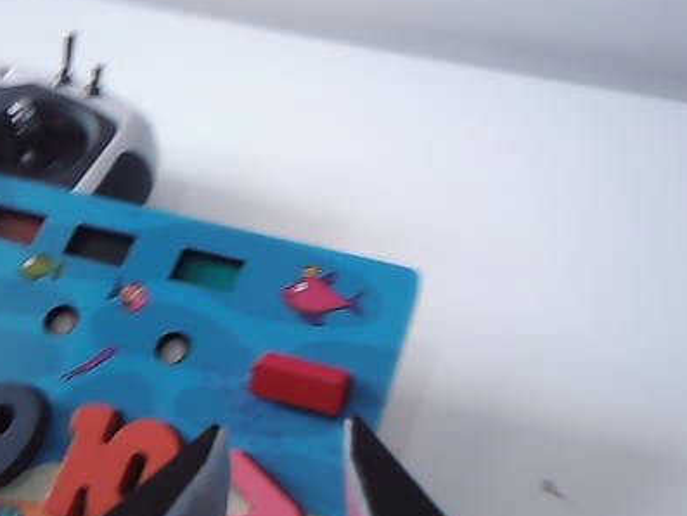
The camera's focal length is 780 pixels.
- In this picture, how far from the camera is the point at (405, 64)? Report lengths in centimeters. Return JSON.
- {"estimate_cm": 54.6}
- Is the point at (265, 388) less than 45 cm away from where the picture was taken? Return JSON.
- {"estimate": true}
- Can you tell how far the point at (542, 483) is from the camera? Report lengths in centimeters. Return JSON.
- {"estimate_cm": 30.6}
